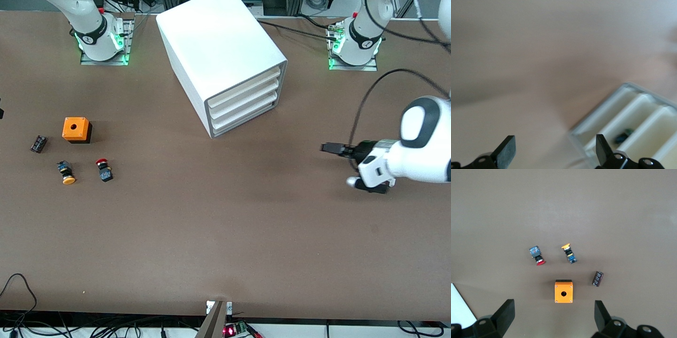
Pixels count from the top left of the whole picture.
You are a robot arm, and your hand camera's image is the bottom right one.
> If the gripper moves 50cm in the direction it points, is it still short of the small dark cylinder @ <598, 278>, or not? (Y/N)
N.
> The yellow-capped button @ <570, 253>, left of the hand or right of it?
right
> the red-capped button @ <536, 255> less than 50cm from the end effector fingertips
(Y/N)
Y.
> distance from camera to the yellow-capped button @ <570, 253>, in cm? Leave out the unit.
55.7
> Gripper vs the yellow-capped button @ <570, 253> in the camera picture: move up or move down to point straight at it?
up
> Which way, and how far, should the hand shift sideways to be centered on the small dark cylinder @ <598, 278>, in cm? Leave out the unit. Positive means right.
15.7
